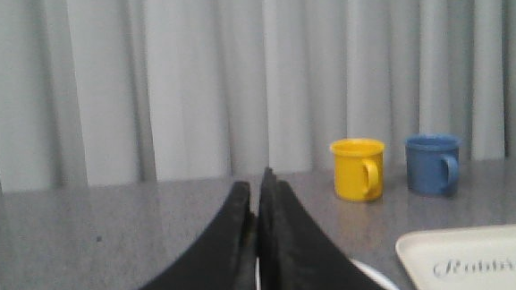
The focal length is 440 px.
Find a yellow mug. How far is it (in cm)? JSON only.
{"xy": [358, 157], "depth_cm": 58.4}
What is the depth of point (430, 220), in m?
0.53
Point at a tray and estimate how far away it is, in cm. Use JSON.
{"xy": [479, 277], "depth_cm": 39.2}
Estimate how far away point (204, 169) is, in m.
0.76
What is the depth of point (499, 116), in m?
0.74
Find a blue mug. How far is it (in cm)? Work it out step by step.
Location: (432, 152)
Opposite edges: (407, 165), (458, 165)
Apparent size = 458 − 407 = 51 px
Actual size ≈ 6.9 cm
Depth = focal length × actual size / apparent size = 440 × 6.9 / 51 = 59.5 cm
